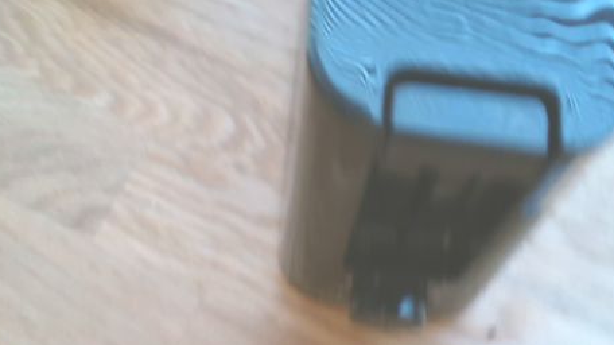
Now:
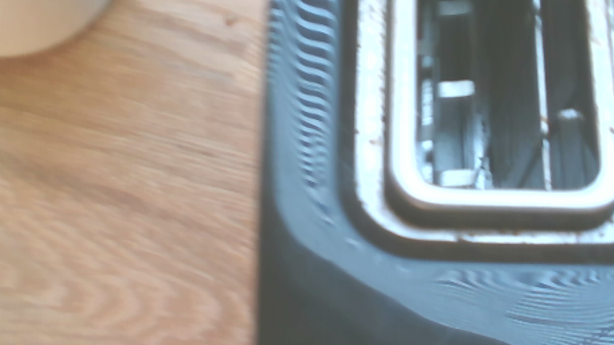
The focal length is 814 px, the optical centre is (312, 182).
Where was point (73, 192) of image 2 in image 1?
[120, 23]
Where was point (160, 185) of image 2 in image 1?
[192, 25]
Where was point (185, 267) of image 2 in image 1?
[208, 89]
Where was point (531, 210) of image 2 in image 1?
out of view
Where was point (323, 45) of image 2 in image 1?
out of view
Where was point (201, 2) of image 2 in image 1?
out of view
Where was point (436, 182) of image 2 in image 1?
out of view
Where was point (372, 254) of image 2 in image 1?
out of view
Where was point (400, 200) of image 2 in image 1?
out of view
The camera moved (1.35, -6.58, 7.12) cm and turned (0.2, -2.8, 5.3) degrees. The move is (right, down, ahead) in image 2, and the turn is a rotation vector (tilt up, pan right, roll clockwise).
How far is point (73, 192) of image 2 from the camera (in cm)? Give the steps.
Match in image 1: (120, 23)
Lens distortion: small
With the camera's turn undone = (120, 23) rotated by (-0.2, 2.8, -5.3) degrees = (148, 44)
Parallax in y = 44 − 192 = -148 px
Pixels from centre = 44 − 182 = -138 px
Depth = (focal length × move down − pixels from centre × move ahead) ÷ parallax = (814 × (-6.58) − (-138) × 7.12) ÷ (-148) = (-5356.12 − (-982.56)) ÷ (-148) = -4373.56 ÷ (-148) = 29.6 cm
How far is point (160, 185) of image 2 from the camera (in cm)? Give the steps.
Match in image 1: (192, 25)
Lens distortion: small
With the camera's turn undone = (192, 25) rotated by (-0.2, 2.8, -5.3) degrees = (219, 39)
Parallax in y = 39 − 185 = -146 px
Pixels from centre = 39 − 182 = -143 px
Depth = (focal length × move down − pixels from centre × move ahead) ÷ parallax = (814 × (-6.58) − (-143) × 7.12) ÷ (-146) = (-5356.12 − (-1018.16)) ÷ (-146) = -4337.96 ÷ (-146) = 29.7 cm
